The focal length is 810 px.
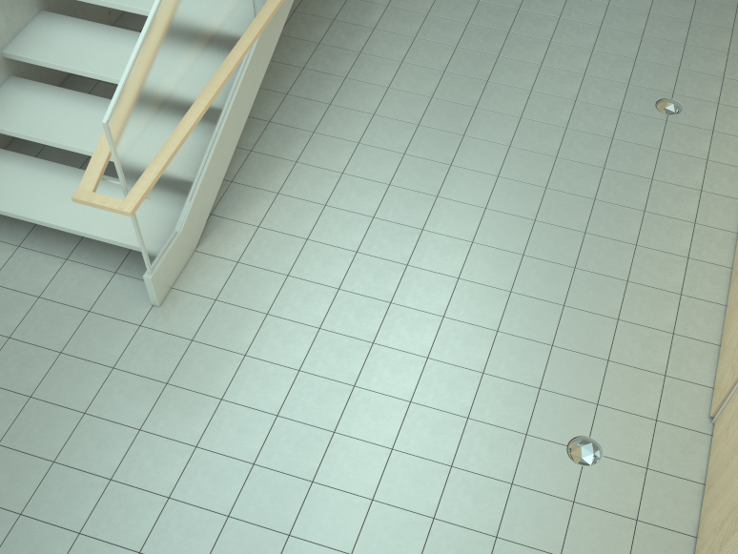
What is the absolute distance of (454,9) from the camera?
7026mm

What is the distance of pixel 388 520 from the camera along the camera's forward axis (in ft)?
12.6

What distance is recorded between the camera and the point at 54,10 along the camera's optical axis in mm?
6110

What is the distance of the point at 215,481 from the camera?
400 cm

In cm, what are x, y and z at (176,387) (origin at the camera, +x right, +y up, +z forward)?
(-105, -59, 442)

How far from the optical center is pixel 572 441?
166 inches

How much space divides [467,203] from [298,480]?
7.52 feet

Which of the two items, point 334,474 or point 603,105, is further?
point 603,105

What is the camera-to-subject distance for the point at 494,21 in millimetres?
6916

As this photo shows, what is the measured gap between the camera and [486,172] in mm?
5699

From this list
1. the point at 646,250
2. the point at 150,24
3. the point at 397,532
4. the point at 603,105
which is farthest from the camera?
the point at 603,105

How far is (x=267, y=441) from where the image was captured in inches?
164

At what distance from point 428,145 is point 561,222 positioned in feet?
3.58

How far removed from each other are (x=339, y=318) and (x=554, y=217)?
160 centimetres

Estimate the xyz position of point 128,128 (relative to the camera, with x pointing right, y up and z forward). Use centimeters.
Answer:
(-116, 68, 424)

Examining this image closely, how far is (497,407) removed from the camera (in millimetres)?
4352

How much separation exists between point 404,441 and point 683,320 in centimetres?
186

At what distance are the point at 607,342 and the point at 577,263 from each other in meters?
0.63

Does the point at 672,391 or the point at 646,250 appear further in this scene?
the point at 646,250

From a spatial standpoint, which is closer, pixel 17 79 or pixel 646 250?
pixel 646 250

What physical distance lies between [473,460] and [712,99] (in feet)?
11.8

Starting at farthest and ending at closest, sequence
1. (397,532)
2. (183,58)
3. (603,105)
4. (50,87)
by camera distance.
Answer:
1. (603,105)
2. (50,87)
3. (183,58)
4. (397,532)

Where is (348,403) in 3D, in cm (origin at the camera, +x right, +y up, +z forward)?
(-11, -67, 436)
